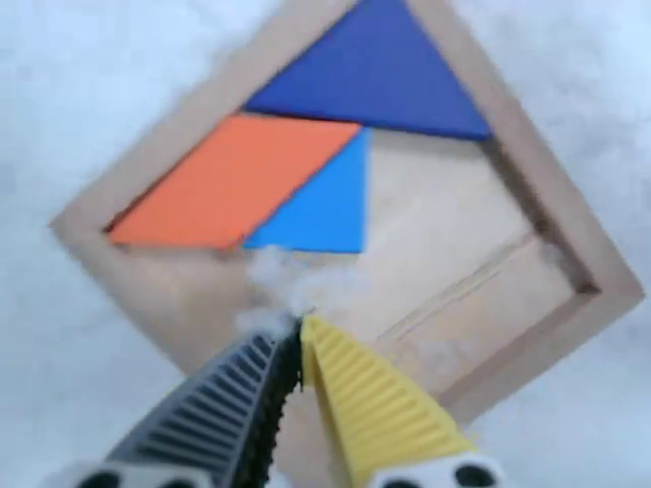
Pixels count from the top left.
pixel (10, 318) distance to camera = 14.1 centimetres
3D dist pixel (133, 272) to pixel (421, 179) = 9.1 centimetres
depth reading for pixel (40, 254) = 13.8 centimetres
